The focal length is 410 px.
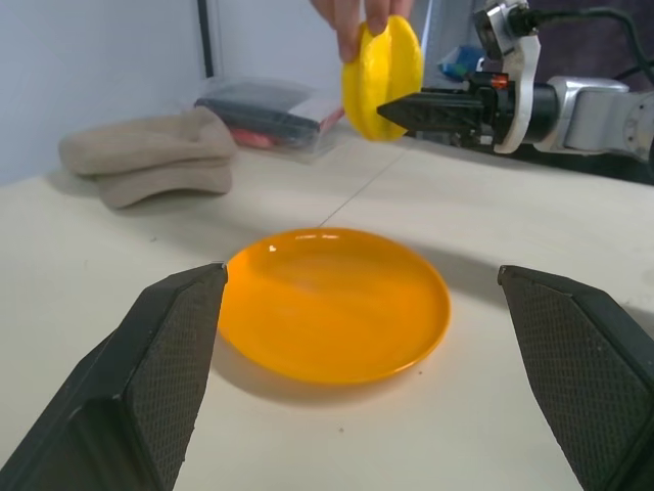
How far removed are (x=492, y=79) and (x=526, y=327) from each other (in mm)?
280

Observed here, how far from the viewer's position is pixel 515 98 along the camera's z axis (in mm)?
304

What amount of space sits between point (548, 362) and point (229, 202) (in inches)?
18.05

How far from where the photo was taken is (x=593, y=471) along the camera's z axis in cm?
6.7

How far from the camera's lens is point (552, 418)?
80mm

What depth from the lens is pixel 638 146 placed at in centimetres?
30.1

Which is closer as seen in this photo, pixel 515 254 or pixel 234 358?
pixel 234 358

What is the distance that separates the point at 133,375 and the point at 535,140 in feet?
1.152

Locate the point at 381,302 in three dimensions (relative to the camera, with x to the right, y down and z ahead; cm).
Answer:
(4.6, 4.7, 35.1)

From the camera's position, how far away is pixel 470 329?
330mm

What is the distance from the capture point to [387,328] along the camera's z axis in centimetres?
32.2

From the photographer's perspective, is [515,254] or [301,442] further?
[515,254]

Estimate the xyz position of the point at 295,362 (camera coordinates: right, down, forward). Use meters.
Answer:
(-0.023, 0.081, 0.285)

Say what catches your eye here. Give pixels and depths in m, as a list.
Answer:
- fruit [382,63]: 0.305 m

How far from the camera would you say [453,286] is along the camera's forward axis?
0.378m

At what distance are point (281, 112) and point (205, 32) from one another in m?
0.491

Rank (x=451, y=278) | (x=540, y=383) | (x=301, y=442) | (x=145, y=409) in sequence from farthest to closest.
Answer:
(x=451, y=278)
(x=301, y=442)
(x=540, y=383)
(x=145, y=409)

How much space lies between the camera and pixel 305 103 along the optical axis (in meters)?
0.679
